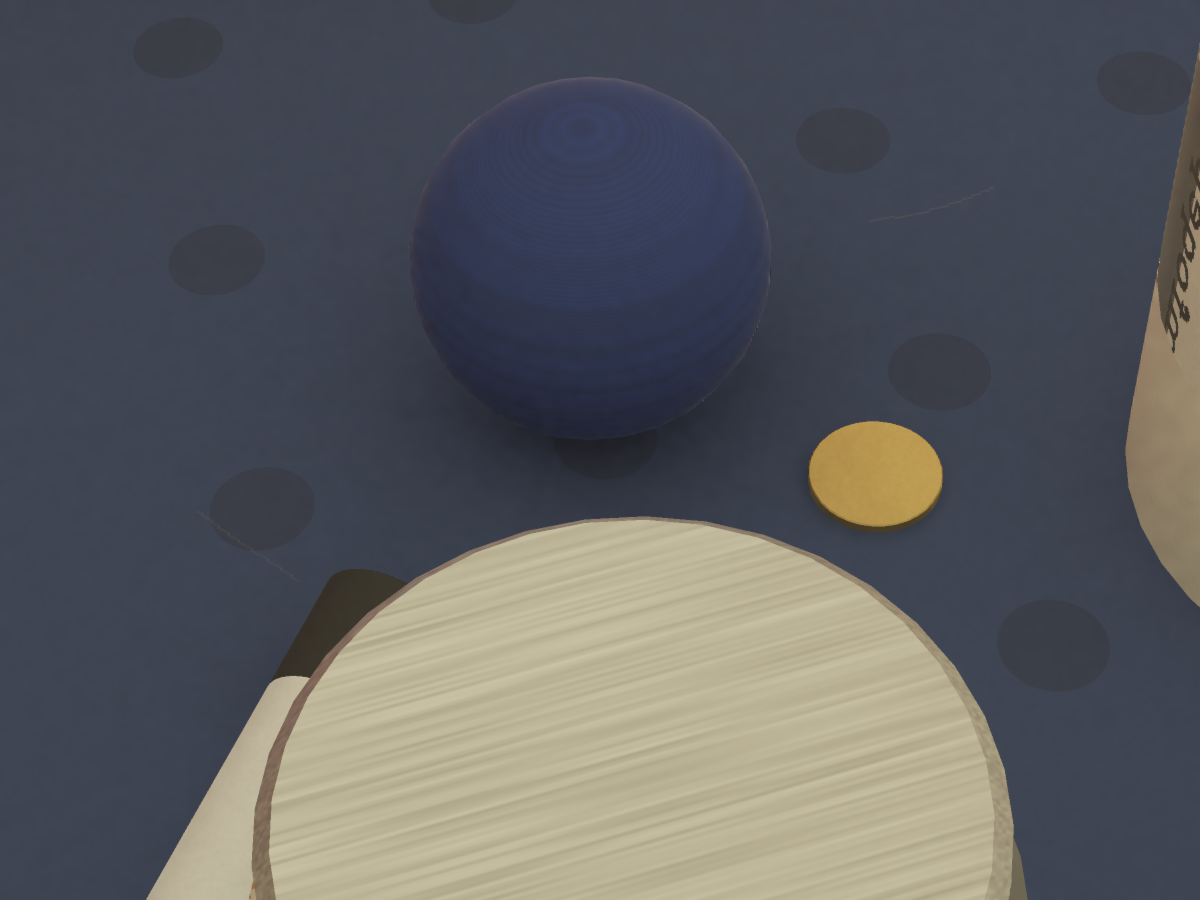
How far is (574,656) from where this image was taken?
0.261 m

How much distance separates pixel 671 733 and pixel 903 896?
0.029 m

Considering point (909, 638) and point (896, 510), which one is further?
point (896, 510)

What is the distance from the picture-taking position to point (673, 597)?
0.869ft

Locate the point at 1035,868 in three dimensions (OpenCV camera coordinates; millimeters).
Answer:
(62, 59, 361)

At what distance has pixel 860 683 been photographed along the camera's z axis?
0.257m

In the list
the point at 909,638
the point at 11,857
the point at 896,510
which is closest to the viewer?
the point at 909,638

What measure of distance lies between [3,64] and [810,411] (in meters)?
0.172

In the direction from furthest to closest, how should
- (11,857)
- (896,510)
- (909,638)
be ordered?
1. (896,510)
2. (11,857)
3. (909,638)

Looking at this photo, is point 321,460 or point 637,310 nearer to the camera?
point 637,310

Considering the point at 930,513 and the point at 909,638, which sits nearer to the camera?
the point at 909,638

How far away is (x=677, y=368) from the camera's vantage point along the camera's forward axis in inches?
15.07

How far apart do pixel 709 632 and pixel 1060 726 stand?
0.129m

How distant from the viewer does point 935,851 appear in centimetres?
24.5

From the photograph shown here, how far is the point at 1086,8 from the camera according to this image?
47.5 centimetres

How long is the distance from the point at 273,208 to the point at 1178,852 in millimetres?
193

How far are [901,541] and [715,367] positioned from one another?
41 millimetres

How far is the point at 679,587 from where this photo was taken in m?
0.266

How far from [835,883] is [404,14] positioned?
275mm

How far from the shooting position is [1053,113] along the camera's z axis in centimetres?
45.8

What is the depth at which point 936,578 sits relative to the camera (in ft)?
1.292

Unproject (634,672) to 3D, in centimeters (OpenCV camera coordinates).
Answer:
(0.4, 2.3, 25.9)

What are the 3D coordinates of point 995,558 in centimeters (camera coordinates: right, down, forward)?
(6.1, 1.7, 39.6)
